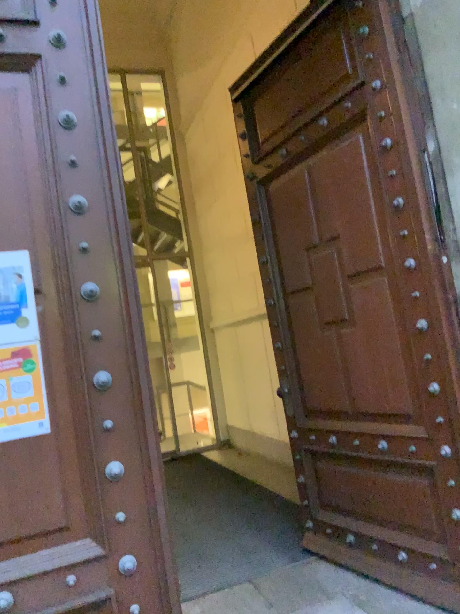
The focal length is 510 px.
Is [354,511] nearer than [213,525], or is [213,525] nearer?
[354,511]

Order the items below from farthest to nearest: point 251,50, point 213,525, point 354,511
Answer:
point 213,525
point 251,50
point 354,511

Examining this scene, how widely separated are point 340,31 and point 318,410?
221 centimetres

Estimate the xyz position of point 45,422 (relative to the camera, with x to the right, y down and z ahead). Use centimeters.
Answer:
(-60, 39, 166)

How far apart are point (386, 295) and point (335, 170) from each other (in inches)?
30.5

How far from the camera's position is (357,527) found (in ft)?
9.85

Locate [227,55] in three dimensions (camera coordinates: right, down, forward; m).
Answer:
(-0.01, -1.79, 3.72)

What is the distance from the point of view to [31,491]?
1.62 metres

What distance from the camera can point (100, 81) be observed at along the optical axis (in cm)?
187

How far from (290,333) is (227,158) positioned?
1.52 m

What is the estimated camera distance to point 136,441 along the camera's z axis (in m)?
1.75

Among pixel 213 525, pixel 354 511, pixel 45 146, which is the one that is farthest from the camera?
pixel 213 525

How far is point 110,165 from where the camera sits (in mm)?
1834

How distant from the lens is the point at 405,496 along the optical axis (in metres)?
2.69

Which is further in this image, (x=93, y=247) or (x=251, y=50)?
(x=251, y=50)

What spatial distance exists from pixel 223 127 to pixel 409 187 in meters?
1.88

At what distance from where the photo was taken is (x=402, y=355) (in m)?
2.60

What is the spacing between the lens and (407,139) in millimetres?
2438

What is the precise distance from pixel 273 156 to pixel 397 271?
1.26 meters

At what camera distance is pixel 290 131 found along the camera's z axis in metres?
3.19

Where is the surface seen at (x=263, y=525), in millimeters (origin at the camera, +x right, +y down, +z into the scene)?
(266, 1727, 3924)

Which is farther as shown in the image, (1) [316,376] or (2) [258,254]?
(2) [258,254]

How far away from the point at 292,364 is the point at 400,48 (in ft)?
6.32
